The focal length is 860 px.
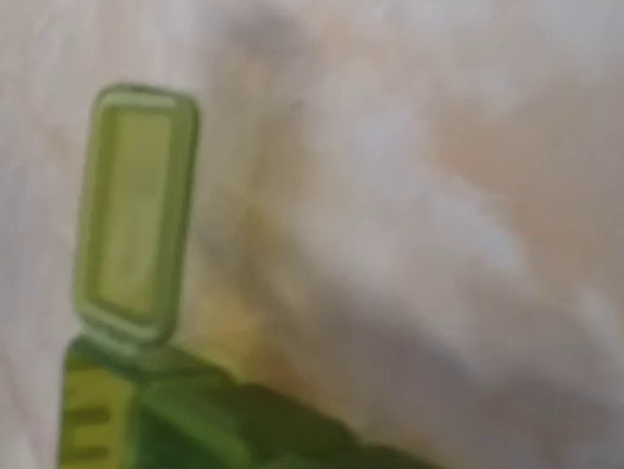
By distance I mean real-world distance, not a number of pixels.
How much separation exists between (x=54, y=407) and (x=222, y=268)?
0.077 m

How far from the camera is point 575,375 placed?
0.327 feet

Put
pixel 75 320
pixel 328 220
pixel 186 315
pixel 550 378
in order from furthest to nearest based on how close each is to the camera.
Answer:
1. pixel 75 320
2. pixel 186 315
3. pixel 328 220
4. pixel 550 378

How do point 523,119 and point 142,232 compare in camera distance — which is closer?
point 523,119

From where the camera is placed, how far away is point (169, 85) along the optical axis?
165mm

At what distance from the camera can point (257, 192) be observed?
144 mm

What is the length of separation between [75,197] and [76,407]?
0.063m

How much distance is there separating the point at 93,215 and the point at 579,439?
8.9cm

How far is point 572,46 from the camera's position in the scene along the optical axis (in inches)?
3.91

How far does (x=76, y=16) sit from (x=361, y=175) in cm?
10.3

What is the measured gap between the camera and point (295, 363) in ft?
0.449

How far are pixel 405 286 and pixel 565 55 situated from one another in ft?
0.128

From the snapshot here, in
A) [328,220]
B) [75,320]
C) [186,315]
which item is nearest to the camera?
[328,220]

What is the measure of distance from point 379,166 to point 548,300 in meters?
0.033

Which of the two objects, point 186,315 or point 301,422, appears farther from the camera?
point 186,315

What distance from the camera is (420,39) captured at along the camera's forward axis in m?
0.117

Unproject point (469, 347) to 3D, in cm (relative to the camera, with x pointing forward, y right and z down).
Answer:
(11.2, 2.0, 1.5)

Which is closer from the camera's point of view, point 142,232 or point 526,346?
point 526,346

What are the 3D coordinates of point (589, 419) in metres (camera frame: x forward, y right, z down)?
(0.098, 0.032, 0.022)

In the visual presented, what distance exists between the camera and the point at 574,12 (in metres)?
0.099

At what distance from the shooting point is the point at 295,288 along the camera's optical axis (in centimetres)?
13.7

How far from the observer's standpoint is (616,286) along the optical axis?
0.096m

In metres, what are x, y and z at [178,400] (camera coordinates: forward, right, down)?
(0.120, -0.019, 0.023)
